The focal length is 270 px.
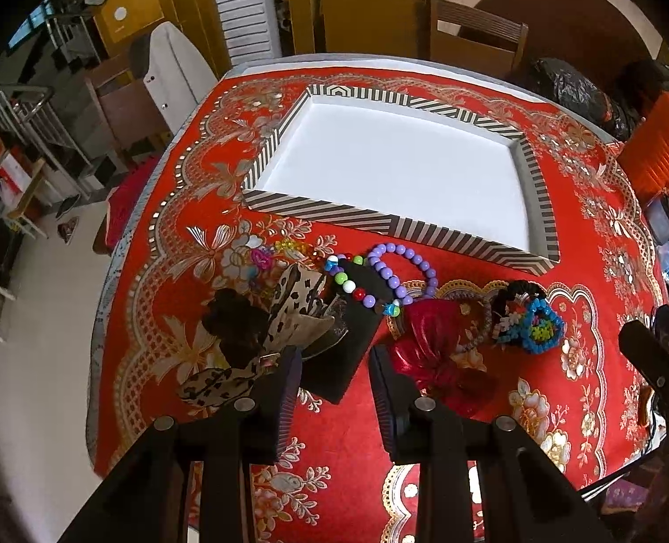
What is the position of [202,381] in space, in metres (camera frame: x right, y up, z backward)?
(-0.096, -0.079, -0.169)

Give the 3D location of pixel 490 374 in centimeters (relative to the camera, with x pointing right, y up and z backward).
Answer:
(13.9, -9.0, -19.9)

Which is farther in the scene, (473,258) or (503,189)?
(503,189)

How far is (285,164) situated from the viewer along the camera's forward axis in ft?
0.999

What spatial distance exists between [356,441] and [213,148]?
1.293ft

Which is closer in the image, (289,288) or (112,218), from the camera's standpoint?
(289,288)

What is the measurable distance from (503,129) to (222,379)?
457 millimetres

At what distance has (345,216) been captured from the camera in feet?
0.807

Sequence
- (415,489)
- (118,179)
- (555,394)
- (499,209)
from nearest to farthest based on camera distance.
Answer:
1. (415,489)
2. (555,394)
3. (499,209)
4. (118,179)

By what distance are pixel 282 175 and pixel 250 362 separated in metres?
0.209

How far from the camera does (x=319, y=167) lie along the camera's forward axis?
0.300 meters

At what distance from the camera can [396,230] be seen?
0.245 metres

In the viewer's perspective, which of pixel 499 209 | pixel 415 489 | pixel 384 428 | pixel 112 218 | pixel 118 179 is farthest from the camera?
pixel 118 179

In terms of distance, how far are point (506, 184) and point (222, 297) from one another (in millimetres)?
356

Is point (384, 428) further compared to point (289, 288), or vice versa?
point (289, 288)

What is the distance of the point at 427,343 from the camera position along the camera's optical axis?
0.194 metres

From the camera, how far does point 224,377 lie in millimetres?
174

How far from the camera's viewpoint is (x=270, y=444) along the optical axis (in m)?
0.064

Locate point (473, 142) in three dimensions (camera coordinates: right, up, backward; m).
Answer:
(0.198, 0.187, -0.323)

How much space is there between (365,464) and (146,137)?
45.26 inches

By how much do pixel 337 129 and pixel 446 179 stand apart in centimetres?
15.8

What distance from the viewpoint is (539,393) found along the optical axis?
0.187 metres

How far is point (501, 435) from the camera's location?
0.187ft
